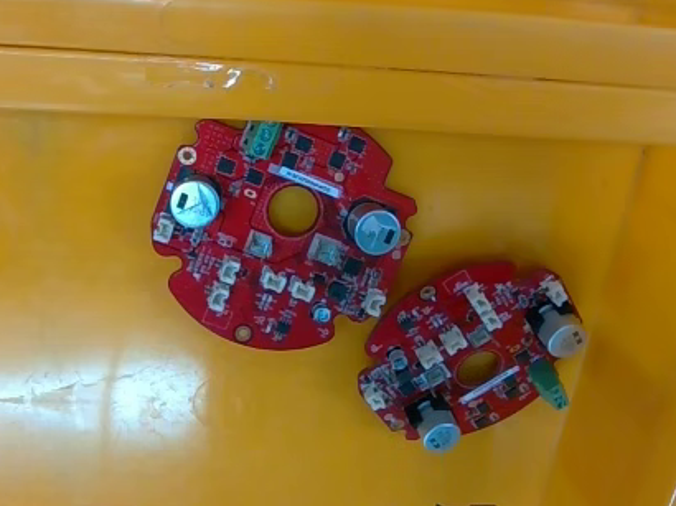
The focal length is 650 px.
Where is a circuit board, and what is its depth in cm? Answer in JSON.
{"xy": [213, 203], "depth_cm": 21.8}
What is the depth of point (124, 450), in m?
0.28
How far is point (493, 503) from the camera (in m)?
0.31
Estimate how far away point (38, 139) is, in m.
0.22
